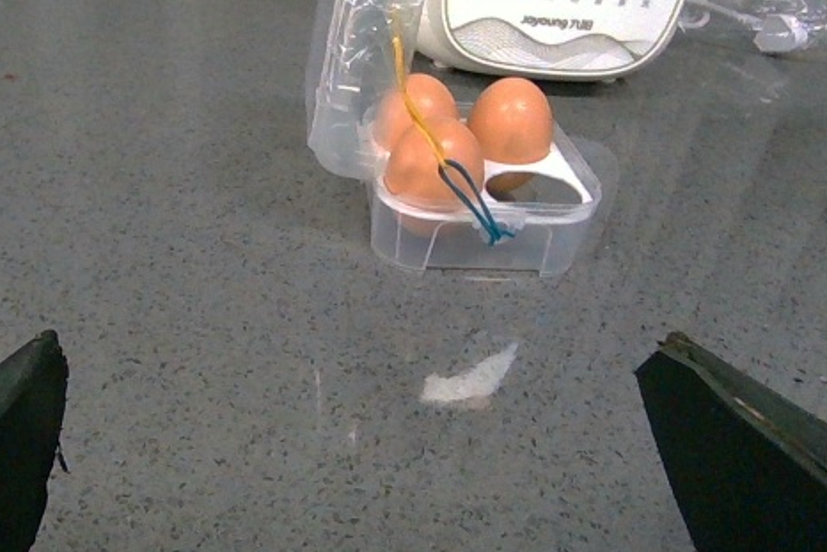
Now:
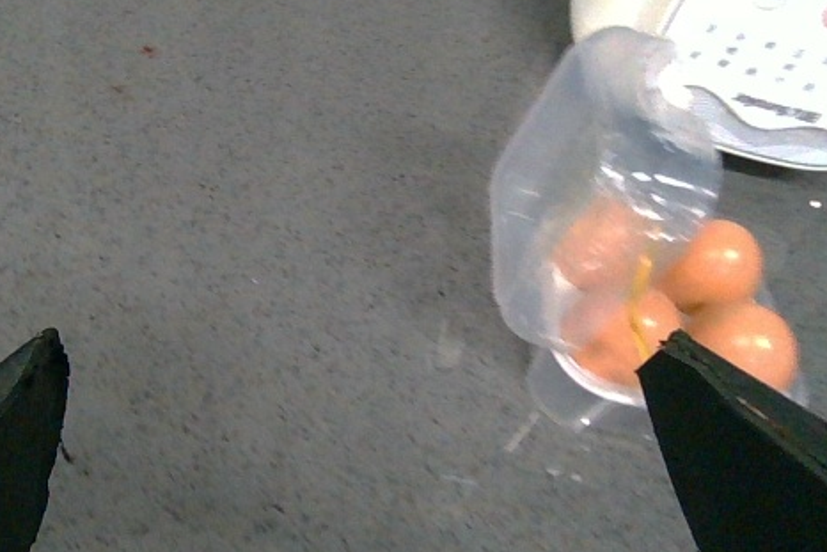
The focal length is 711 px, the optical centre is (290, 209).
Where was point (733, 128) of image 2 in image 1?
[531, 49]
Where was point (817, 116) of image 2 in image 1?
[590, 23]
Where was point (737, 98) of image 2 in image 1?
[524, 21]
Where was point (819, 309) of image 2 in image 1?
[633, 172]
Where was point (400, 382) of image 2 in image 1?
[251, 260]
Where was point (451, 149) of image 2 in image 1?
[294, 109]
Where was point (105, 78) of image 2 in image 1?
out of view
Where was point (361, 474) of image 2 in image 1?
[216, 326]
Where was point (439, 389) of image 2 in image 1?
[289, 260]
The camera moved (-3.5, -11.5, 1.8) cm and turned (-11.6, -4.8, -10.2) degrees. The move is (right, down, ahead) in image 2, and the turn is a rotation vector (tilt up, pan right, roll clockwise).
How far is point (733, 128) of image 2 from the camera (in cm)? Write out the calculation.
Match in image 1: (531, 49)
Lens distortion: small
Without the rotation = (531, 49) rotated by (11.6, 4.8, 10.2) degrees = (659, -63)
Parallax in y = -63 - 128 = -191 px
Pixels from centre = -63 - 209 = -272 px
Depth = (focal length × move down - pixels from centre × move ahead) / parallax = (711 × (-11.5) - (-272) × 1.8) / (-191) = (-8176.5 - (-489.6)) / (-191) = -7686.9 / (-191) = 40.2 cm
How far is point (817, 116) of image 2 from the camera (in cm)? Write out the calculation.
Match in image 1: (590, 23)
Lens distortion: small
Without the rotation = (590, 23) rotated by (11.6, 4.8, 10.2) degrees = (734, -83)
Parallax in y = -83 - 116 = -199 px
Pixels from centre = -83 - 209 = -292 px
Depth = (focal length × move down - pixels from centre × move ahead) / parallax = (711 × (-11.5) - (-292) × 1.8) / (-199) = (-8176.5 - (-525.6)) / (-199) = -7650.9 / (-199) = 38.4 cm
